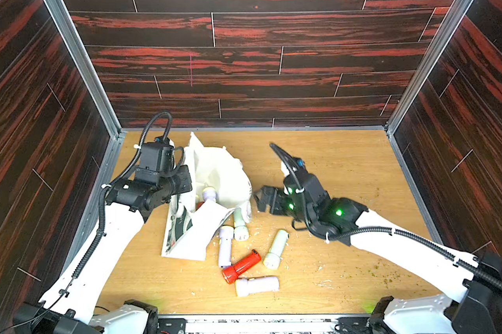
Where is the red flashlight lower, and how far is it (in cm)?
(230, 273), 81.4 cm
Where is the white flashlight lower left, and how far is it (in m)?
(225, 246), 0.869 m
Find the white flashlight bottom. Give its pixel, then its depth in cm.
(244, 286), 80.5 cm
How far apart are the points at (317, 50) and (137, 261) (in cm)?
88.3
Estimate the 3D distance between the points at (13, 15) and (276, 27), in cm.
70.0
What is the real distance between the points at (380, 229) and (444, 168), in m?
0.60
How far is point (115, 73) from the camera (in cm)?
101.4
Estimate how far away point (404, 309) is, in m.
0.60
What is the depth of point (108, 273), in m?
0.46
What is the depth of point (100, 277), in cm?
43.9
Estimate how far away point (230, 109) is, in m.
1.17
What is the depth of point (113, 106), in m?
1.16
